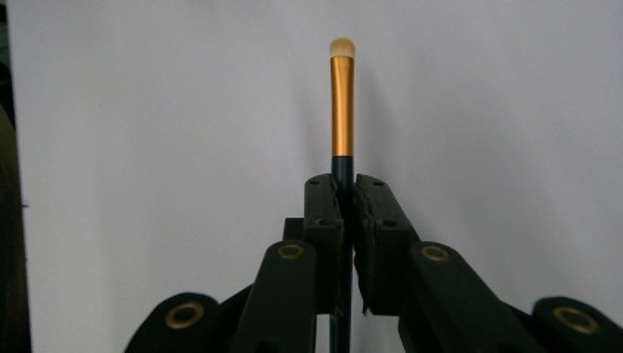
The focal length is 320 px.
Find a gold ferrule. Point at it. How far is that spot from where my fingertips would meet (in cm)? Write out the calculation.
Where the fingertips would meet: pixel (336, 201), depth ~ 11.2 cm
Gold ferrule: pixel (343, 62), depth ~ 9.1 cm
Ahead = object depth - fingertip depth = 9.1 - 11.2 = -2.1 cm
Right of the fingertips ~ 0.0 cm
Down from the fingertips ~ -4.1 cm
Straight-line distance = sqrt(ahead**2 + right**2 + down**2) = sqrt((-2.1)**2 + 0.0**2 + (-4.1)**2) = 4.6 cm
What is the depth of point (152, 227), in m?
0.14
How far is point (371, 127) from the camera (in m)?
0.14
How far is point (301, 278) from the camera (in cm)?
6.1
